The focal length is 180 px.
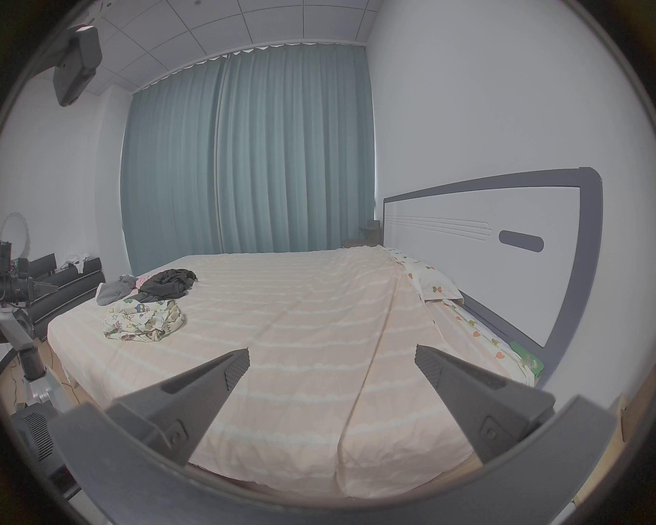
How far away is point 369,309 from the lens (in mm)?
522

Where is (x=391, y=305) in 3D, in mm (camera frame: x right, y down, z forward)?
(194, 128, 515)

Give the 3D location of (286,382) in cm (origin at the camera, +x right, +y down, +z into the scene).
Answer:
(-8.3, 23.8, 30.9)

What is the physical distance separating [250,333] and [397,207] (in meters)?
1.218

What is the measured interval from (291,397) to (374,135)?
214.8 centimetres

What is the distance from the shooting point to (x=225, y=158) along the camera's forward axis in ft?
5.055

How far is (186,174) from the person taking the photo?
151.6 cm

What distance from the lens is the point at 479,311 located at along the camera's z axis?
485 millimetres

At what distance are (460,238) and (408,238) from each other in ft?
1.583

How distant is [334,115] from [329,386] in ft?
7.084

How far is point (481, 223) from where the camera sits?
0.480 metres

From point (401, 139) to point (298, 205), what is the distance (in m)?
1.136

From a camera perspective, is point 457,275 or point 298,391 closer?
point 298,391

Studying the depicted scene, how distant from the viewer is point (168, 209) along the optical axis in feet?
5.210

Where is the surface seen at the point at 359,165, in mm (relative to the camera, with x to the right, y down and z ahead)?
(343, -1024, 1705)

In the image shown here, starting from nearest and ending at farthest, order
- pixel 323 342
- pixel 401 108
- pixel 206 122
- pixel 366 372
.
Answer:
pixel 366 372 → pixel 323 342 → pixel 401 108 → pixel 206 122

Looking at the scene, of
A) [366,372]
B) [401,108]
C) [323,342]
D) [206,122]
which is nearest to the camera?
[366,372]

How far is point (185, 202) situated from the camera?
1600 millimetres

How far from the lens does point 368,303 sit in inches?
21.47

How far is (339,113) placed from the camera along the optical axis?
5.006ft

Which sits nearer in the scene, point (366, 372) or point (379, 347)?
point (366, 372)

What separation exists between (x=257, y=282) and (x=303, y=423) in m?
0.712

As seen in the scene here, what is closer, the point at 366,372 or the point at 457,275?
the point at 366,372
